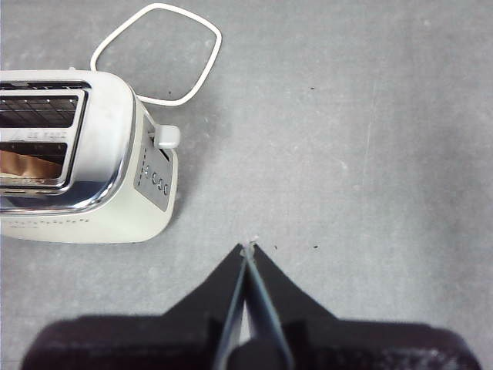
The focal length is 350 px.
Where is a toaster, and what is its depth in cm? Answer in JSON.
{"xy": [89, 163], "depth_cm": 32.0}
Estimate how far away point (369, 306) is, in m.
0.436
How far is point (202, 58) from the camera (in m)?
0.570
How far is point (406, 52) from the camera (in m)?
0.553
